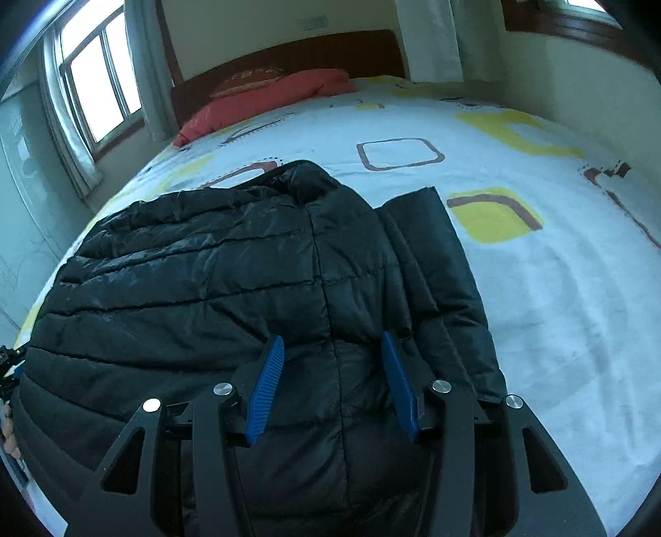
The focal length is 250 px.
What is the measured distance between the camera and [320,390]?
0.111m

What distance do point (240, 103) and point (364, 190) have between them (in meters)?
1.041

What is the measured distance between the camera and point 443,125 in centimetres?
37.5

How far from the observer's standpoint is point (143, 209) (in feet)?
0.657

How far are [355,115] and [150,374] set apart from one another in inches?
23.63

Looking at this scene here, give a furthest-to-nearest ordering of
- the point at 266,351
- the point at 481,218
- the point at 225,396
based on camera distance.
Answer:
the point at 481,218 > the point at 266,351 > the point at 225,396

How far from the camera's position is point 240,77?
0.897 metres

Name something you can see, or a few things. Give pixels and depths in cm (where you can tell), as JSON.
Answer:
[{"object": "bed", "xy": [558, 289]}, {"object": "pillow", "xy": [265, 103], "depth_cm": 87.3}, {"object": "jacket", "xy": [198, 281], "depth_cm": 14.4}, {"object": "bright window", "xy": [99, 79]}, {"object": "flat panel", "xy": [430, 240], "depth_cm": 13.8}]

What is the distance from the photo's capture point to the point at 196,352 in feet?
0.405

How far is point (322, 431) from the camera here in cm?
10.1

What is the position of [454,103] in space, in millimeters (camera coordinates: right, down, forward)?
(324, -468, 508)

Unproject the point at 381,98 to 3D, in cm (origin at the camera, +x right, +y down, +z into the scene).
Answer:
(15.4, -57.1, 65.4)

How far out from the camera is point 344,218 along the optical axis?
160 millimetres

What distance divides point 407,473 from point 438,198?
0.537 feet

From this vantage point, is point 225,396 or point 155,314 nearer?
point 225,396

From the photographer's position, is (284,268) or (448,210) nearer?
(284,268)

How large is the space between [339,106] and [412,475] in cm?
78.6

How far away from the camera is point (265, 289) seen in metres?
0.135
